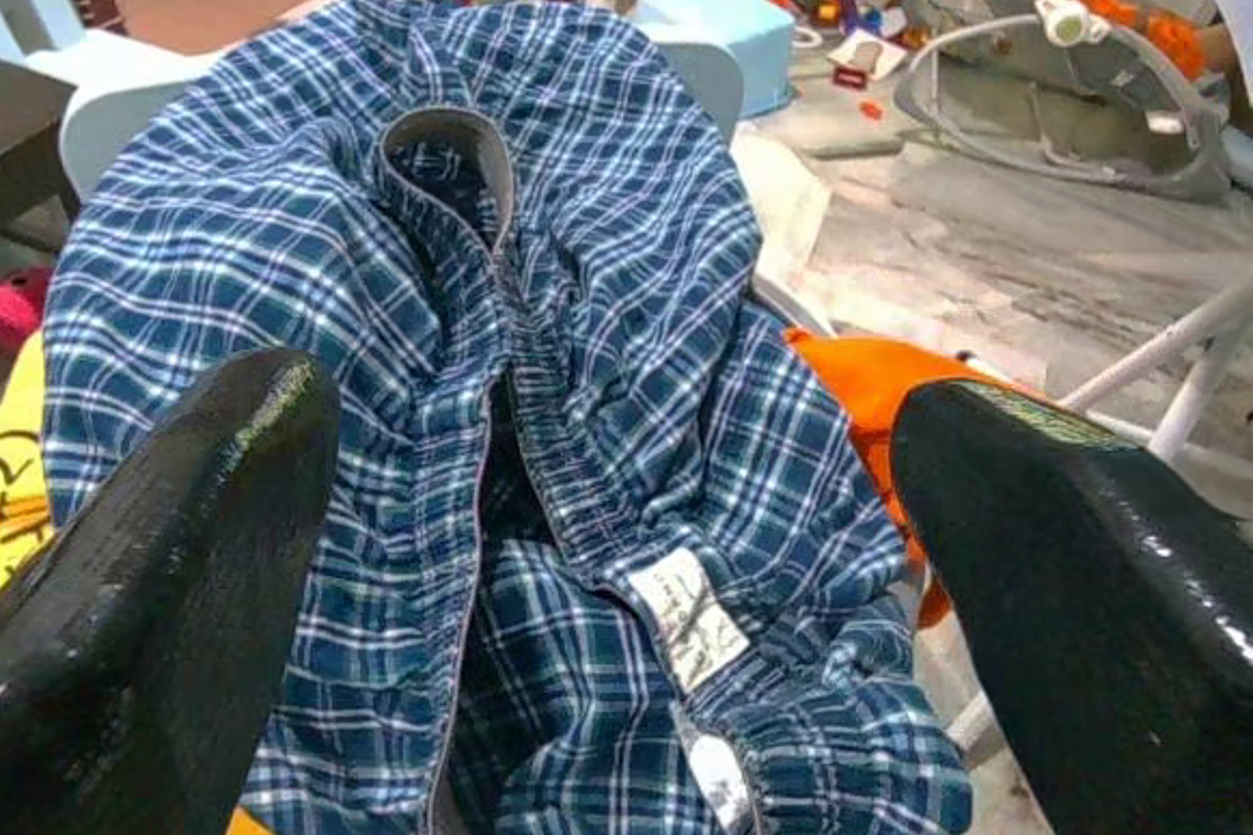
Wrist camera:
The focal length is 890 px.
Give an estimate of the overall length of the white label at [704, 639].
~34 mm.
